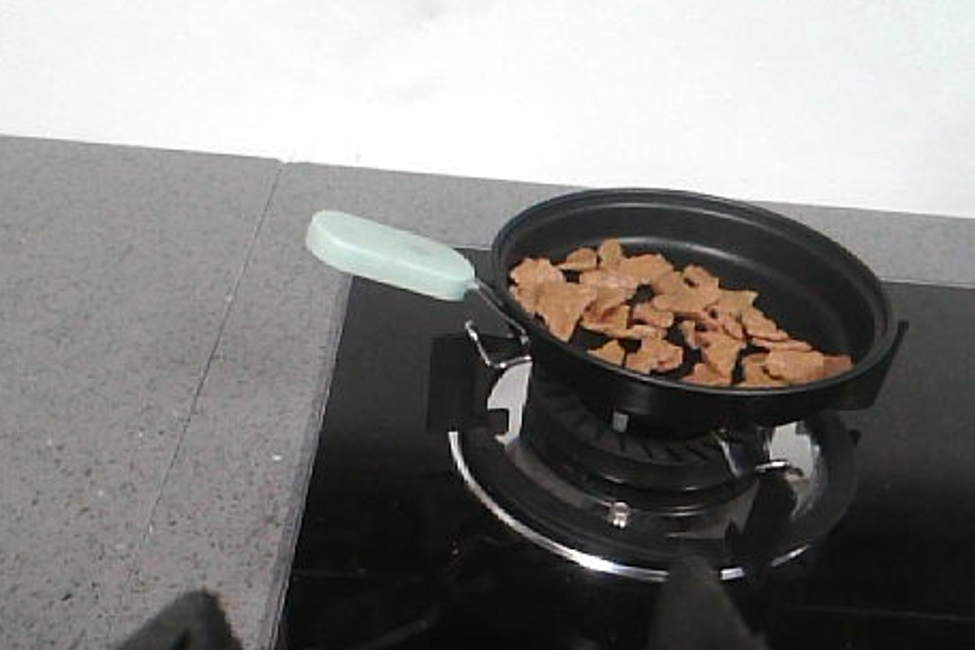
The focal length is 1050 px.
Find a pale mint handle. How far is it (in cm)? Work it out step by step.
Pixel: (381, 253)
Opposite edges: (309, 232), (475, 280)
Size in pixels = √((475 - 309)² + (280 - 232)²) = 173 px
Actual size ≈ 6.3 cm
Distance from the camera = focal length × actual size / size in pixels = 1050 × 6.3 / 173 = 38.2 cm
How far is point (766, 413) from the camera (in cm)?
37.7
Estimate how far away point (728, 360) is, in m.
0.415
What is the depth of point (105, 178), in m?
0.653
